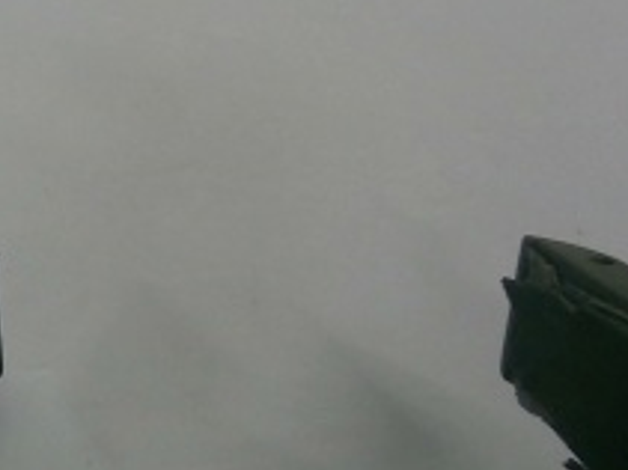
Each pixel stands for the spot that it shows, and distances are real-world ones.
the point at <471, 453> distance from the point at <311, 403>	0.030 meters.
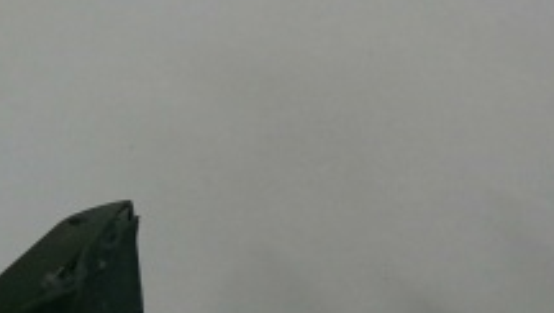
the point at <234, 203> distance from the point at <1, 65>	0.082 meters.
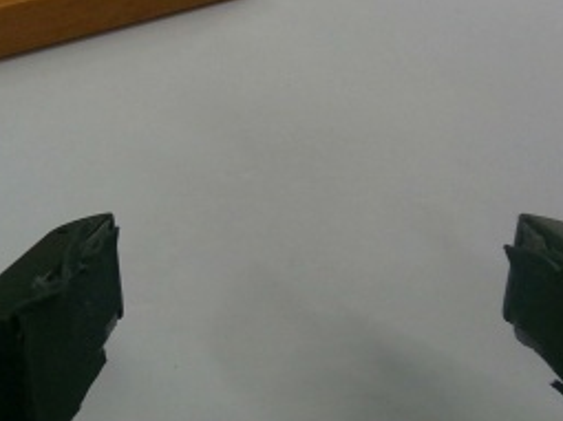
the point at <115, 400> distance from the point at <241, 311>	0.039 meters.
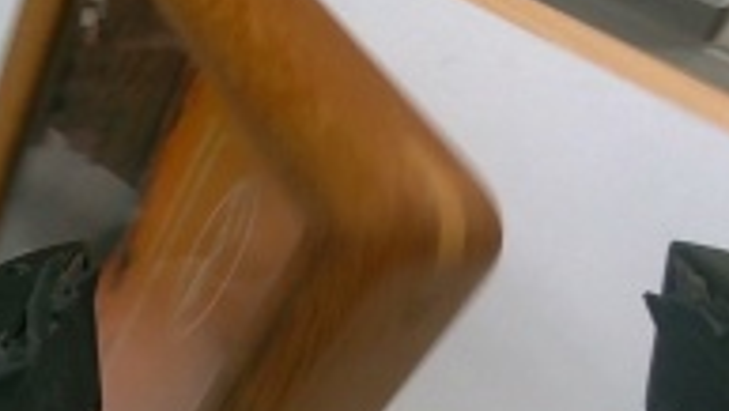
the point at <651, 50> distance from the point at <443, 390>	1.462 meters.
